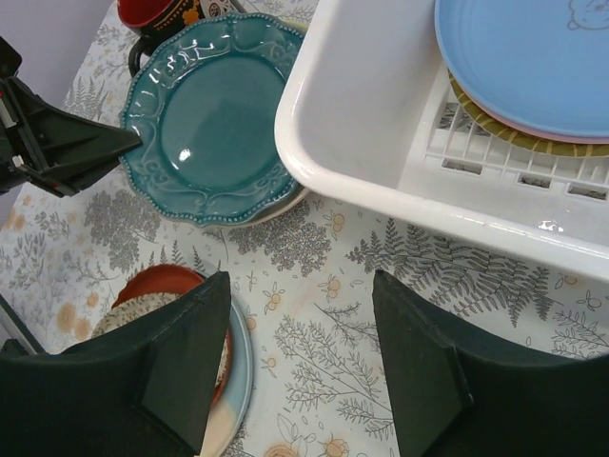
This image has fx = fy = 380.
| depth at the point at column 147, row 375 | 2.9 inches |
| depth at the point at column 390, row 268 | 12.4 inches |
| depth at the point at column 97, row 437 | 2.4 inches |
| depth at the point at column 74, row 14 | 24.1 inches |
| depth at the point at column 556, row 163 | 9.7 inches |
